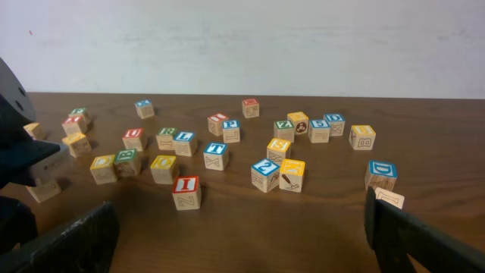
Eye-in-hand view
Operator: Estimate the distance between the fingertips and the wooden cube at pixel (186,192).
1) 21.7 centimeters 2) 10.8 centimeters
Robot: 1
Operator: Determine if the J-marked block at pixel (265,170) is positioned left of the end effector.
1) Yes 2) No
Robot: 2
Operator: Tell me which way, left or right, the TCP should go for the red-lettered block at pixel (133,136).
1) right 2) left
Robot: 2
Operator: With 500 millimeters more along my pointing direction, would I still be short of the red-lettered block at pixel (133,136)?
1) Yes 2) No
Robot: 2
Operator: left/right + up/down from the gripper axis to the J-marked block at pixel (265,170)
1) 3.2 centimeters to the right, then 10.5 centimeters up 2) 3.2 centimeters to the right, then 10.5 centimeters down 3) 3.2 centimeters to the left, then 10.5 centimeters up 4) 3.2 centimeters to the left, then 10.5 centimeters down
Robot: 2
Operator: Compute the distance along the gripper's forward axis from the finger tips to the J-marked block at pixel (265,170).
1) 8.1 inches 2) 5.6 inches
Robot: 1
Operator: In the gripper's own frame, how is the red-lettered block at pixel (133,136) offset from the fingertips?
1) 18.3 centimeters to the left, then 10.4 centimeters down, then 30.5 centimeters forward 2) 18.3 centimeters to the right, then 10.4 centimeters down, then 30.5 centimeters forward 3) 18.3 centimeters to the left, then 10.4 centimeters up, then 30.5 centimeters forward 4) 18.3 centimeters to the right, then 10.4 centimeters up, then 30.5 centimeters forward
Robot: 1
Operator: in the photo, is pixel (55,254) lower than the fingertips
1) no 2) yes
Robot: 2
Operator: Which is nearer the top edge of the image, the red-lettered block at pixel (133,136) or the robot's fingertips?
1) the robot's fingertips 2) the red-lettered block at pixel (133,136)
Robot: 2
